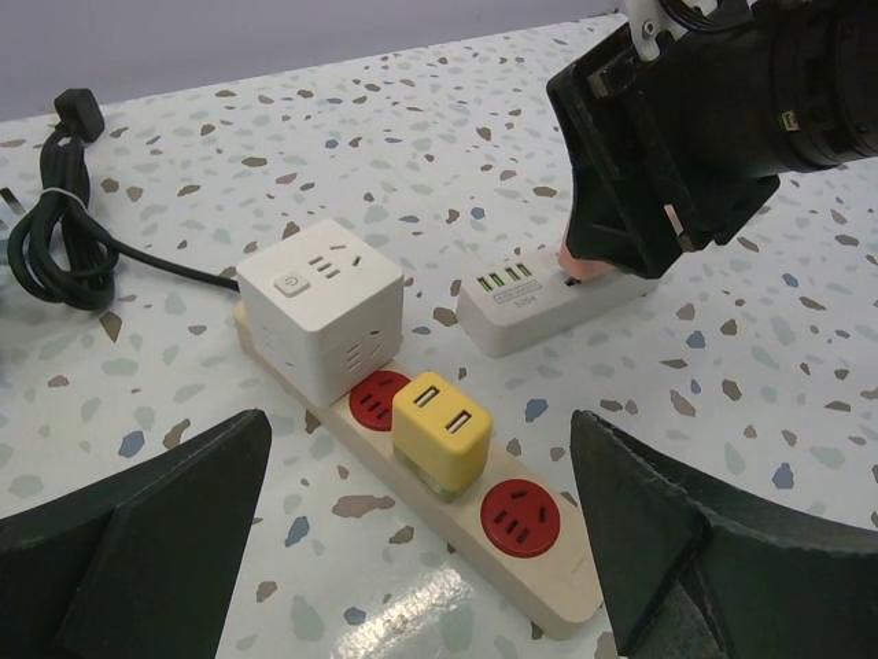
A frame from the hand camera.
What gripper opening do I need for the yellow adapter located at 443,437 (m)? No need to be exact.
It's about 0.05 m across.
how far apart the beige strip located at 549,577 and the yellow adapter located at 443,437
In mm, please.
Best guess: 79 mm.
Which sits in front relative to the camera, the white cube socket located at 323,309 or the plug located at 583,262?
The white cube socket is closer to the camera.
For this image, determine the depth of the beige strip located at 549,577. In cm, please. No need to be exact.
23 cm, roughly.
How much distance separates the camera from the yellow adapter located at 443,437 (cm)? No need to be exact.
Approximately 21 cm.
